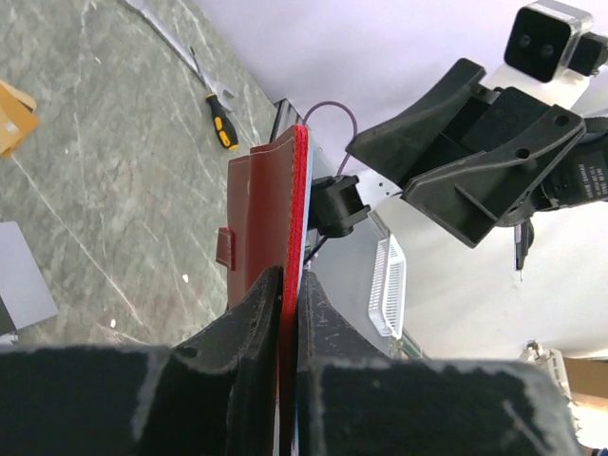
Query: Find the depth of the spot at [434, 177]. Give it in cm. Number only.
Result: 21.9
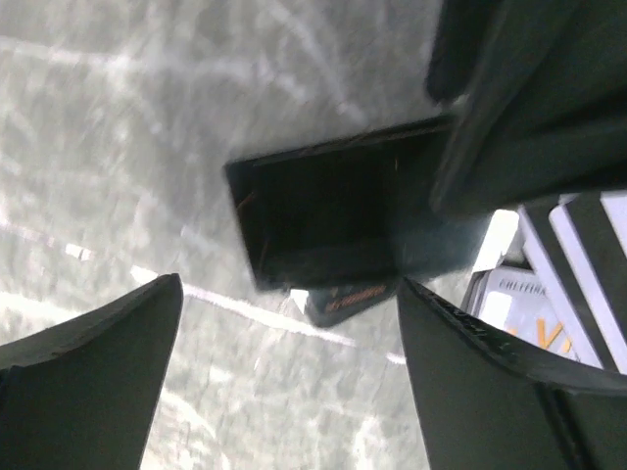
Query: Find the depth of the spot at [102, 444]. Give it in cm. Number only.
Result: 9.3
